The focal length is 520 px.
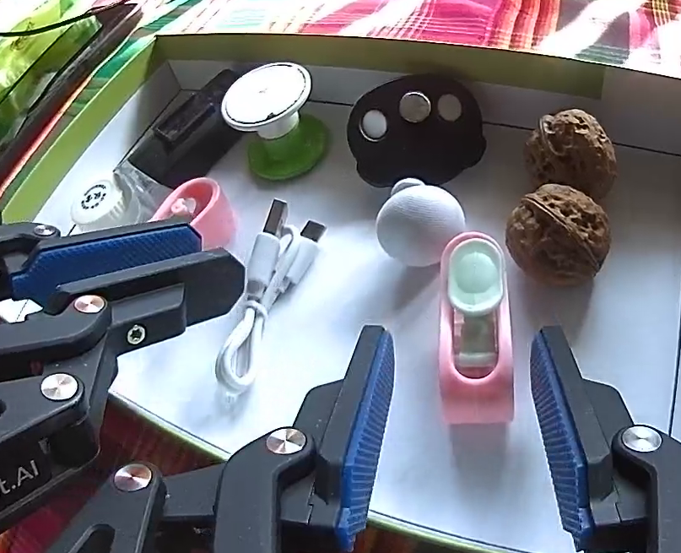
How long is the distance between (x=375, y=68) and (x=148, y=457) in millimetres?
157

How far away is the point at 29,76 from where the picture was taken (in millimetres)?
319

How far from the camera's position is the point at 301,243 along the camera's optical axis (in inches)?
6.65

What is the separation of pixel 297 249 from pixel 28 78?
30.2 centimetres

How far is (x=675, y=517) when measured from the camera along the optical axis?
55 millimetres

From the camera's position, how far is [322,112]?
0.207 metres

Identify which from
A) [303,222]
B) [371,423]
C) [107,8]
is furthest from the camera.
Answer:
[107,8]

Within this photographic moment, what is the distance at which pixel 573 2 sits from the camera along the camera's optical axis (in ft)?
0.702

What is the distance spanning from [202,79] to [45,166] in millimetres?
88

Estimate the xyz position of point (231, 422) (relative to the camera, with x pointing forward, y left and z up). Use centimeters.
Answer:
(14.9, 3.4, -4.3)

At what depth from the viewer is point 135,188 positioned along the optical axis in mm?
188

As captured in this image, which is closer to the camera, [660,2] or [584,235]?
[584,235]

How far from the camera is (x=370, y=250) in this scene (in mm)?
167

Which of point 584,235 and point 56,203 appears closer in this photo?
point 584,235

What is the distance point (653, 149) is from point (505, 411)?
4.34 inches

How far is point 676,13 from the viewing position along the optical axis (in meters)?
0.200

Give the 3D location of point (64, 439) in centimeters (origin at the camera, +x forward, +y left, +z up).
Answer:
(8.1, 5.1, -3.0)

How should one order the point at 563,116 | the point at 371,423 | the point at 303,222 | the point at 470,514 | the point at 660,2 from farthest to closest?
the point at 660,2 → the point at 303,222 → the point at 563,116 → the point at 470,514 → the point at 371,423

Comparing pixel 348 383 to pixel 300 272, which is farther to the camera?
pixel 300 272

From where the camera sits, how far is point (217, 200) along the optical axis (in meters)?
0.173

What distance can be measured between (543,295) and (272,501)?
0.104 m

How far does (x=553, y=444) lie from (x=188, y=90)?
23.1cm

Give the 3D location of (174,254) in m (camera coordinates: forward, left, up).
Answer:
(0.147, 0.049, 0.005)
